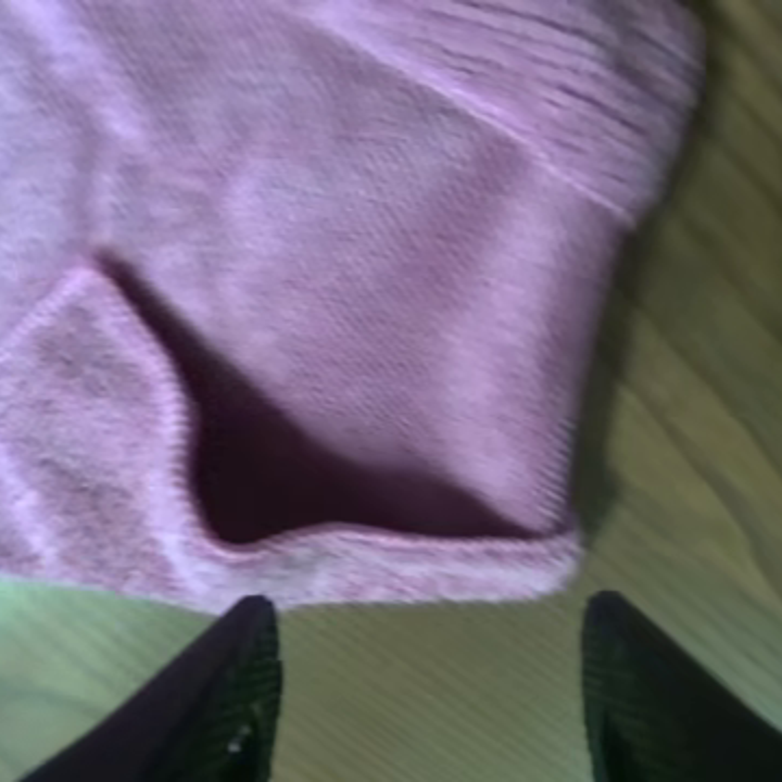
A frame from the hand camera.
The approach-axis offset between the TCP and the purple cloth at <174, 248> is 9.2cm.
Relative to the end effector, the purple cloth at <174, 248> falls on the left.
